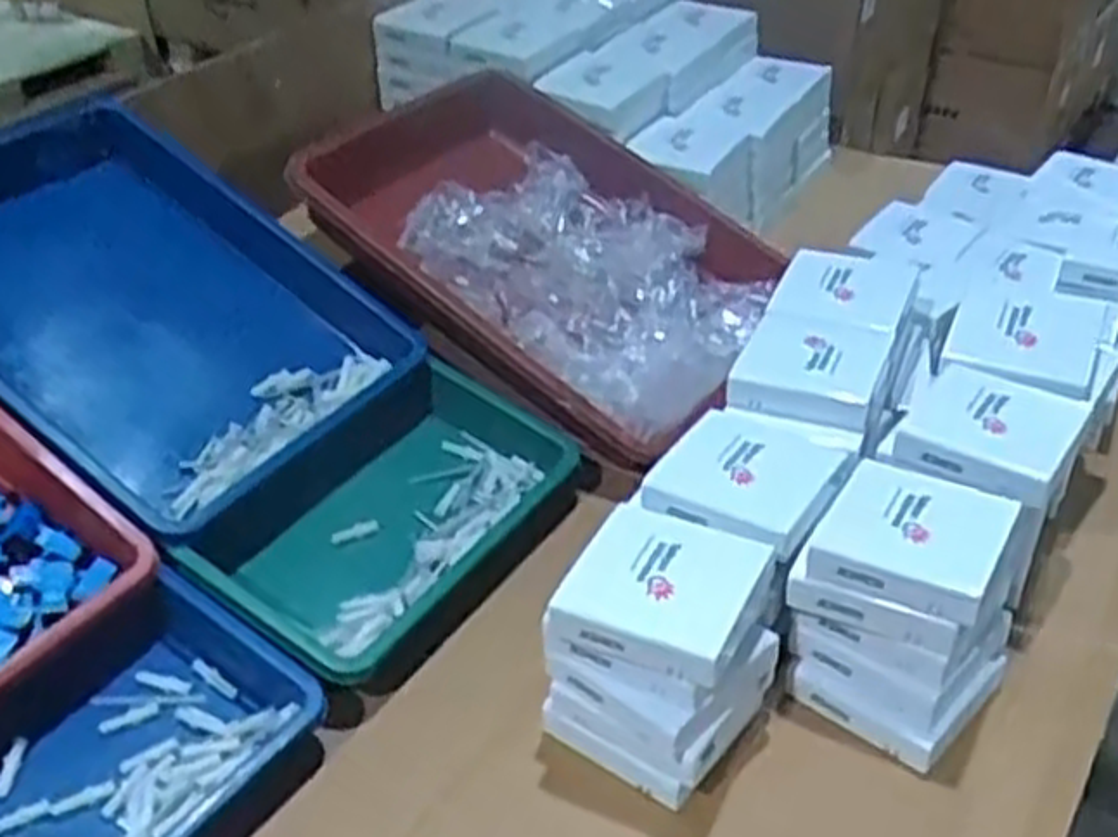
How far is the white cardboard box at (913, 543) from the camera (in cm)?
59.4
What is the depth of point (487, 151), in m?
0.83
